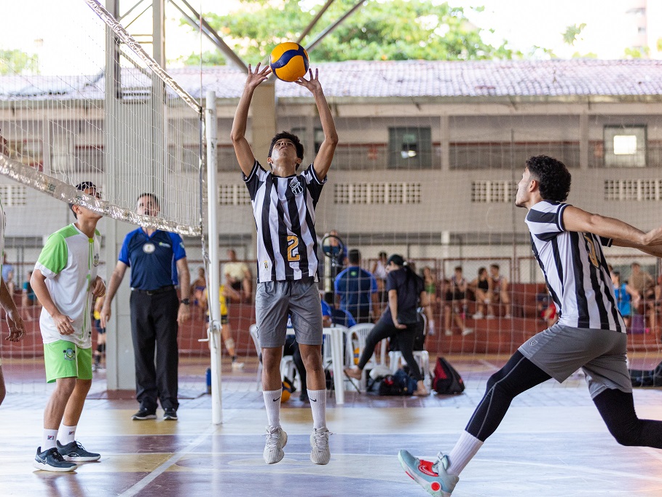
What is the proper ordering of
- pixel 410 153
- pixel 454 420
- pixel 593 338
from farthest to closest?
pixel 410 153, pixel 454 420, pixel 593 338

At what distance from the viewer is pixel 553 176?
461cm

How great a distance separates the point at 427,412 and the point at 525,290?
490 inches

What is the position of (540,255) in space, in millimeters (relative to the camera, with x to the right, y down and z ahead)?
(1104, 37, 4550)

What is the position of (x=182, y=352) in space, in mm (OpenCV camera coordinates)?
(-3269, 2283, 18901)

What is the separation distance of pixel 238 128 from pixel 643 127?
18905 millimetres

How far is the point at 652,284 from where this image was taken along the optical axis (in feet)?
66.9

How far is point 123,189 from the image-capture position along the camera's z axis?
10375 mm

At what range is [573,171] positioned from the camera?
77.4 feet

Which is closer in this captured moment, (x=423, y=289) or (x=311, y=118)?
(x=423, y=289)

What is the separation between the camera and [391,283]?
11287 millimetres

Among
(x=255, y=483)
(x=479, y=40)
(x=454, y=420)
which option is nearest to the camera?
(x=255, y=483)

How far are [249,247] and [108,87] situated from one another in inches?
499

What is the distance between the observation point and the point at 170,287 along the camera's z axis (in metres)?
8.78

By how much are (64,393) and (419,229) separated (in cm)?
1939

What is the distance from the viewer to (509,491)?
5101 mm

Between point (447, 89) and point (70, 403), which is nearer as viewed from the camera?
point (70, 403)

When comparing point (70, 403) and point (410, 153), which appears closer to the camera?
point (70, 403)

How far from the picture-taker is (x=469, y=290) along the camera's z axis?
20.9 metres

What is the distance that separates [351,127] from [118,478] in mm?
17839

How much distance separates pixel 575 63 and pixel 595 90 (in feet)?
16.1

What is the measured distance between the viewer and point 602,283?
447 cm

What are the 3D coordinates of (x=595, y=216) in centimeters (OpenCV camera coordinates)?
(128, -15, 418)
